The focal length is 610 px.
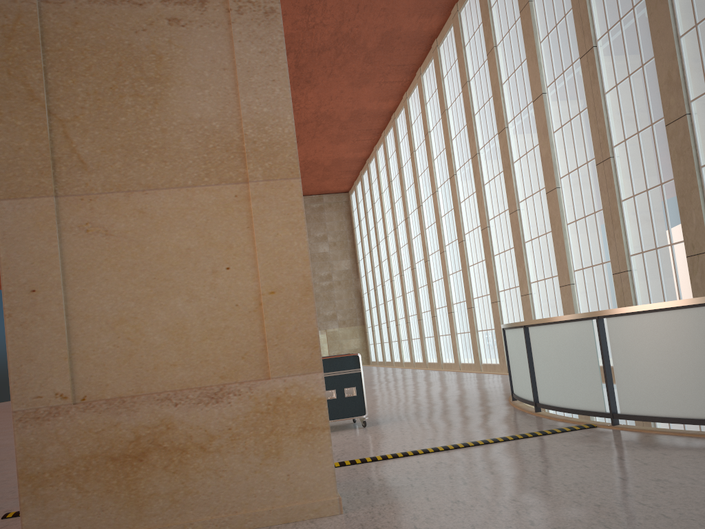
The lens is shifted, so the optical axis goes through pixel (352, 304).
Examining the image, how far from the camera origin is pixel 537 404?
37.7 feet

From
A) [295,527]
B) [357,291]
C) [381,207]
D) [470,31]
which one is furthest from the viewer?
[357,291]

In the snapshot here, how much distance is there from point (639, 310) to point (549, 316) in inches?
614

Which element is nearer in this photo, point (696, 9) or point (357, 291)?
point (696, 9)

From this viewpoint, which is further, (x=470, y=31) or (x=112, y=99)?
(x=470, y=31)

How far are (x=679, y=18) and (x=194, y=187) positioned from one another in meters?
14.7

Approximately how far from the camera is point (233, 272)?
6.31 metres

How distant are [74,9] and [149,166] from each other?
1794 mm

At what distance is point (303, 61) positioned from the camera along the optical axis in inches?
1303

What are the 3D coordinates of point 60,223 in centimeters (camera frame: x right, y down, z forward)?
(-291, -81, 609)

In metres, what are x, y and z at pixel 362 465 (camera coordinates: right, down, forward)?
(0.14, 2.28, 8.63)

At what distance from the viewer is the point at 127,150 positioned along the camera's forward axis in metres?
6.26

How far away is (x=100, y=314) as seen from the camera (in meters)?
6.07

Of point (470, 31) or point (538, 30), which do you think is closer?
point (538, 30)

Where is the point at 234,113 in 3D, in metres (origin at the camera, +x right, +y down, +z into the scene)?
(-1.25, -2.02, 6.46)

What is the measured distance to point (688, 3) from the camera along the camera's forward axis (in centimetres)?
1501

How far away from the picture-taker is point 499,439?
9154 mm

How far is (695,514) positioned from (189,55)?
21.1ft

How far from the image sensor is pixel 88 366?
6009mm

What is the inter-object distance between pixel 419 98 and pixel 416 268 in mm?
11031

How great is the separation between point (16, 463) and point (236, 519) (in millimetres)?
2148

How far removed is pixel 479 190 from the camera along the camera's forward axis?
1132 inches

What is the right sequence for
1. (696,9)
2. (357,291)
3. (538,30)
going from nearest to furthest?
1. (696,9)
2. (538,30)
3. (357,291)
